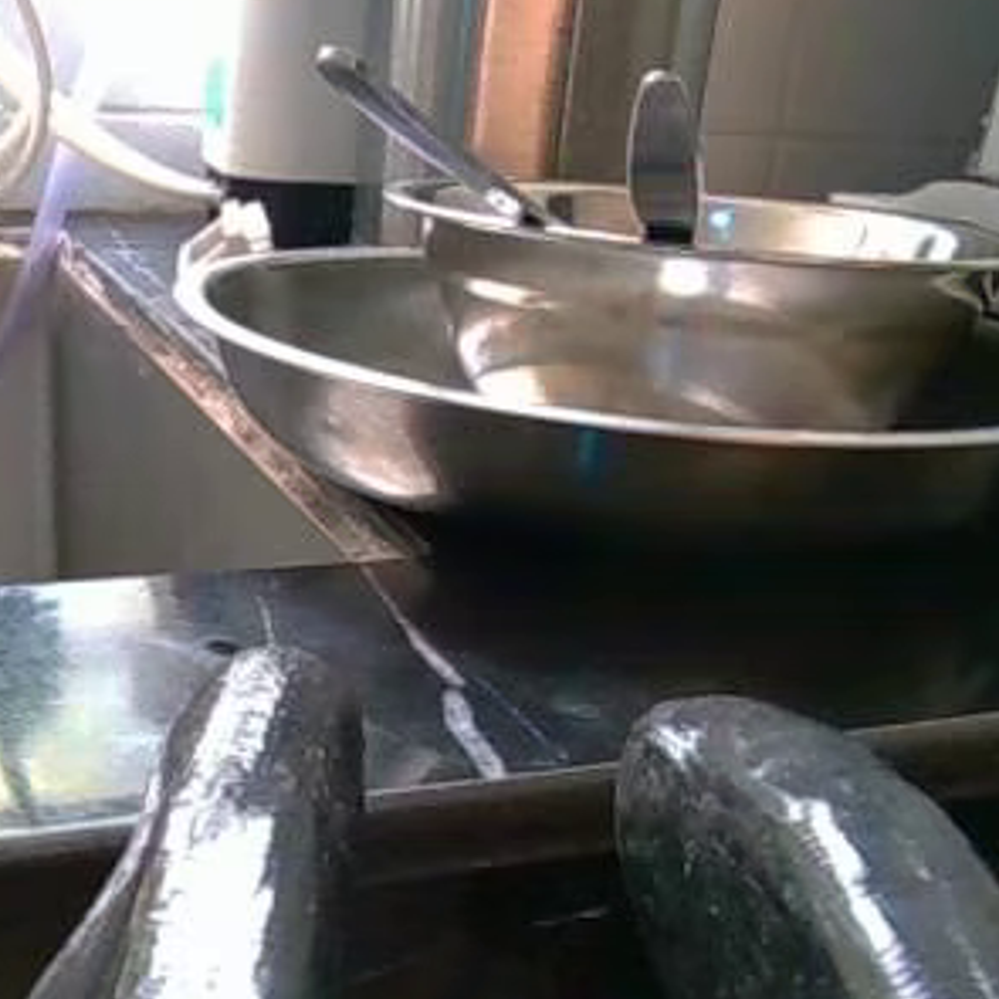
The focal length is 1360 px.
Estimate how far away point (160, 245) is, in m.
0.554
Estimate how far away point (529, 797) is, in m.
0.178
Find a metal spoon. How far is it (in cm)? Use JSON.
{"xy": [665, 126], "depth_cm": 25.0}
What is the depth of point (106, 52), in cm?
60.4
